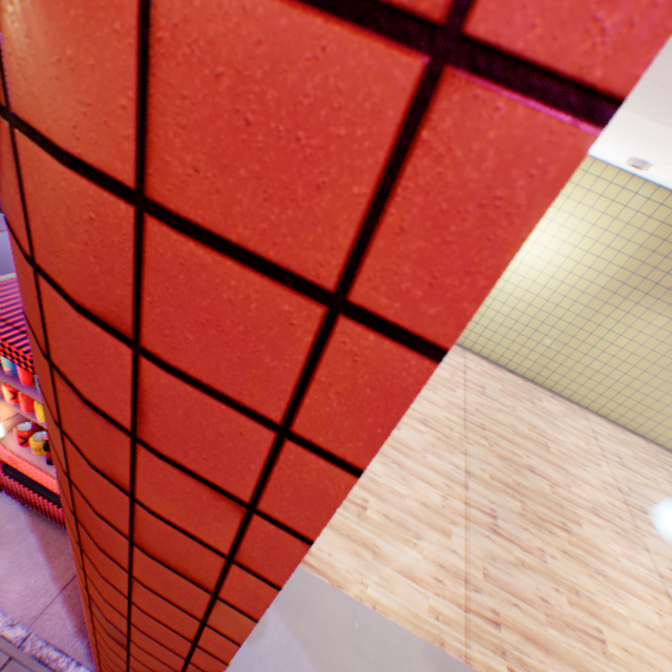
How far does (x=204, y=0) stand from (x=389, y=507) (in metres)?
4.65

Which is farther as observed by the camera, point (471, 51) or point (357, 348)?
point (357, 348)

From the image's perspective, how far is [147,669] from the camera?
4.30 feet

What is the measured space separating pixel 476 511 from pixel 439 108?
5.38 meters

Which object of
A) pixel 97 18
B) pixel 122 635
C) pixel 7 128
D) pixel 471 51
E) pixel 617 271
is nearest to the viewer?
pixel 471 51

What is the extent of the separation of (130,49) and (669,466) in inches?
419

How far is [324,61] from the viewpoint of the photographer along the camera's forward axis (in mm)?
231

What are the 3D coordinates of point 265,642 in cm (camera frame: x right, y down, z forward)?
(-59, 255, 279)

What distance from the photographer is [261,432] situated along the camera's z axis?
1.42 ft

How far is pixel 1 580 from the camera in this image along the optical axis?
2.55 meters

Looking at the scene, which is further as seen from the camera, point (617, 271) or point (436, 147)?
point (617, 271)

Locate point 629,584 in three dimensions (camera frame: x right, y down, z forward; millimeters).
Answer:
(3951, 3343, 4523)

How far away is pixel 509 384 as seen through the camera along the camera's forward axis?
7.67 meters

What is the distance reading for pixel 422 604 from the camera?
345 centimetres

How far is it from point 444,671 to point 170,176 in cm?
438

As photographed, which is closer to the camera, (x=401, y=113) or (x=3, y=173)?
(x=401, y=113)

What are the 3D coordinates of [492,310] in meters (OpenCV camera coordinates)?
(3.58, -0.59, 7.66)

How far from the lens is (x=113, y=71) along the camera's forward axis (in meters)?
0.29

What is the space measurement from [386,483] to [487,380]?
4174mm

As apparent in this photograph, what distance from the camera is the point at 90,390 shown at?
544 millimetres

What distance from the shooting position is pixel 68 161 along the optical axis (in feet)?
1.16

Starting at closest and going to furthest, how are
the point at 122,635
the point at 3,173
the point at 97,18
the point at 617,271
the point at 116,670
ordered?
the point at 97,18 < the point at 3,173 < the point at 122,635 < the point at 116,670 < the point at 617,271

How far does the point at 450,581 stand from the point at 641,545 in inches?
147
